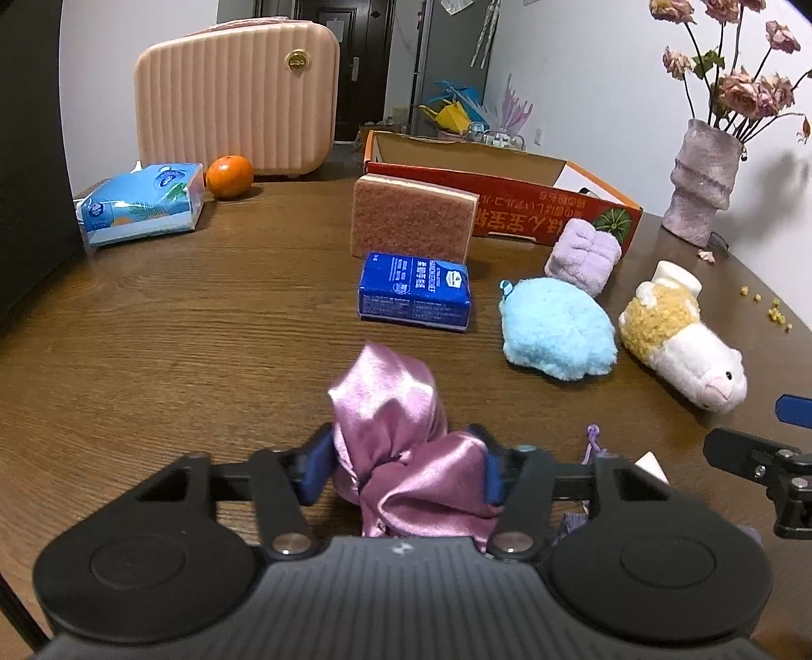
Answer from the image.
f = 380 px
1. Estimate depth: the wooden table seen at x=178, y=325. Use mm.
Approximately 232 mm.
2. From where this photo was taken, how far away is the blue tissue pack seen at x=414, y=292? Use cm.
Its depth is about 24.4 cm.
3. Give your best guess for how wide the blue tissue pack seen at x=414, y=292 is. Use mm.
73 mm, roughly.
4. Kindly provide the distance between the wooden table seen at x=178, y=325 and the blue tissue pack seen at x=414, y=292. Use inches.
That's roughly 6.5 in.
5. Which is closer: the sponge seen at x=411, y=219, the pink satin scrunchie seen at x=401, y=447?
I'd say the pink satin scrunchie.
